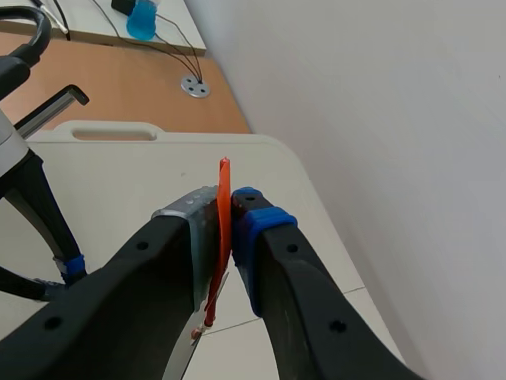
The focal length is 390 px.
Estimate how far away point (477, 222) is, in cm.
54.1
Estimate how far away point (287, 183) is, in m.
0.581
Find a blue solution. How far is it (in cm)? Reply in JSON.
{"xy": [142, 28], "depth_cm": 93.7}
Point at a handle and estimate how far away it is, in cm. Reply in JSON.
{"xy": [68, 131], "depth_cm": 46.1}
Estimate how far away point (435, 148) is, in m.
0.578
